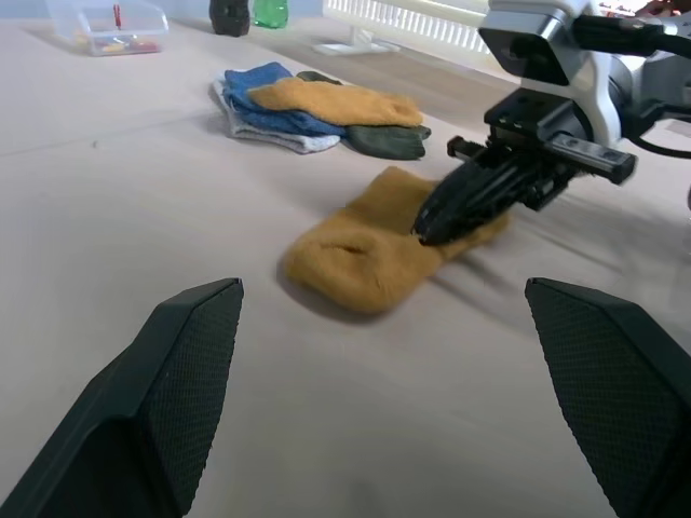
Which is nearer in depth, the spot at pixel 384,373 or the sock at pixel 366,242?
The spot at pixel 384,373

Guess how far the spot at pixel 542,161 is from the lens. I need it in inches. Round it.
9 in

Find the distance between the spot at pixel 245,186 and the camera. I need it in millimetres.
282 mm

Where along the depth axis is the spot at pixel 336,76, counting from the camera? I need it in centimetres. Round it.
55 cm

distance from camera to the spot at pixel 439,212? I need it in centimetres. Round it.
24 cm

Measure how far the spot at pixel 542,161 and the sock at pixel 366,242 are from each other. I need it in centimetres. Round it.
11 cm

